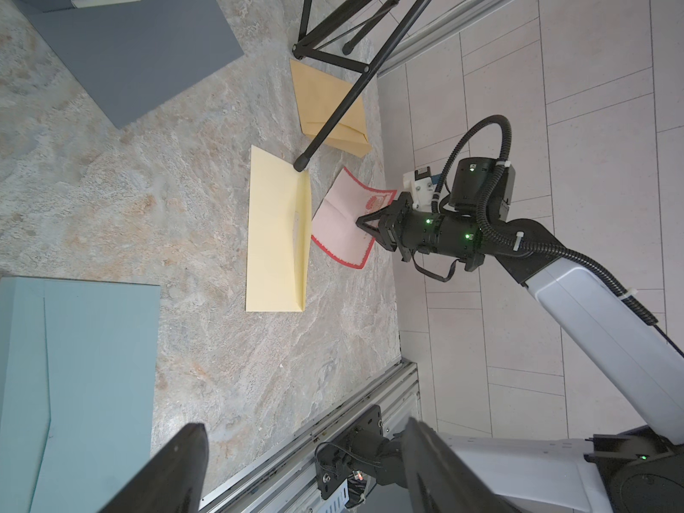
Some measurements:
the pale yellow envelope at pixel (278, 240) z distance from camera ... 42.0 cm
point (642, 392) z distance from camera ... 32.9 cm
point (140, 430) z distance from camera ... 25.4 cm
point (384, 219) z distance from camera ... 47.4 cm
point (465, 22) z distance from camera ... 65.6 cm
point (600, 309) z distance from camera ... 34.9 cm
